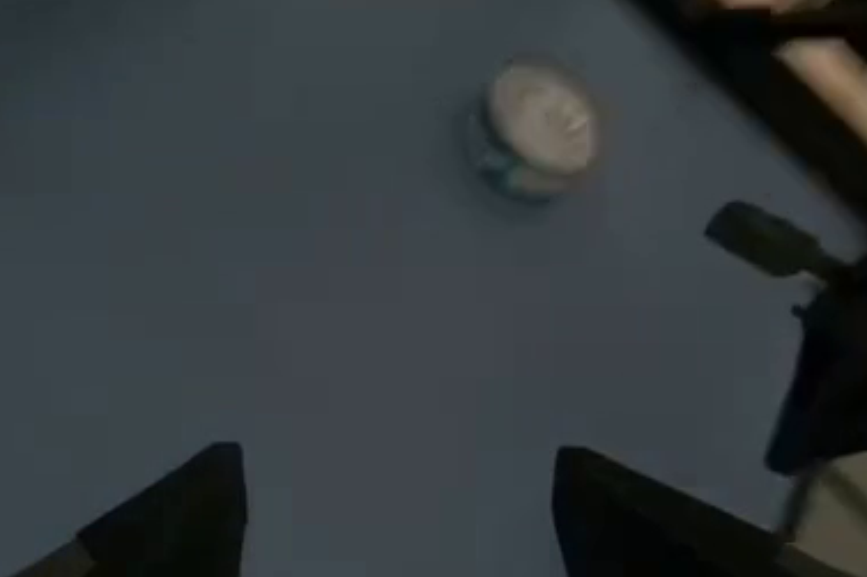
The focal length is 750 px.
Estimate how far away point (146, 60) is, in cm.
41.2
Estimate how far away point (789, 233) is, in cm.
30.4
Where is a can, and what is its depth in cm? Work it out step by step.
Pixel: (530, 134)
Opposite edges: (481, 98), (585, 167)
Size in the image = √((585 - 481)² + (167 - 98)²) = 125 px
Real size ≈ 7.8 cm
Distance from the camera = focal length · real size / size in the image = 750 · 7.8 / 125 = 46.8 cm
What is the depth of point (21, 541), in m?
0.306
